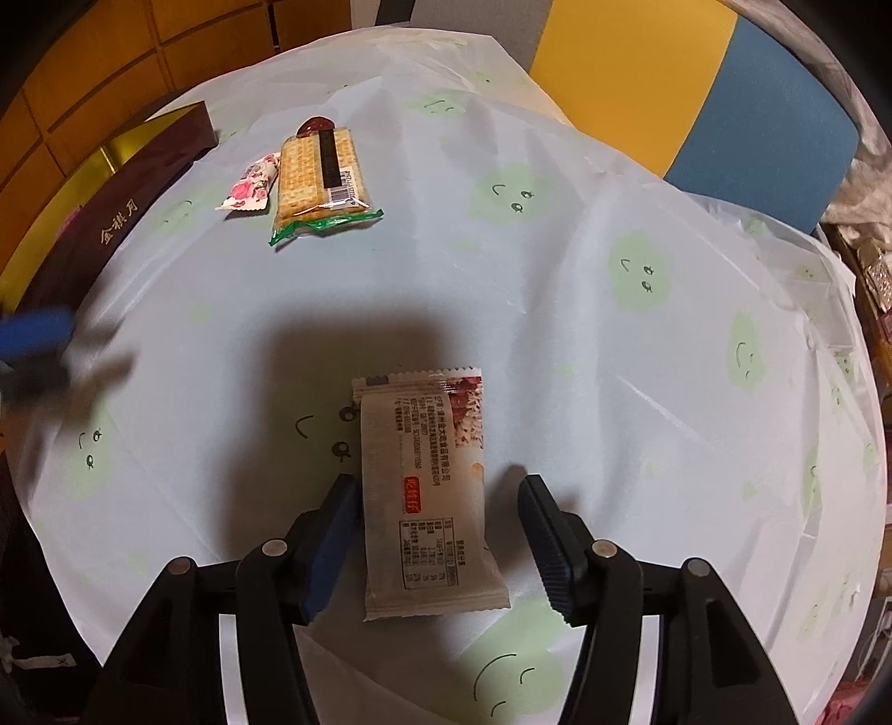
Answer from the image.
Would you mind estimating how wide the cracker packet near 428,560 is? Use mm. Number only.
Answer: 42
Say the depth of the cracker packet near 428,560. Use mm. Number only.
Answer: 107
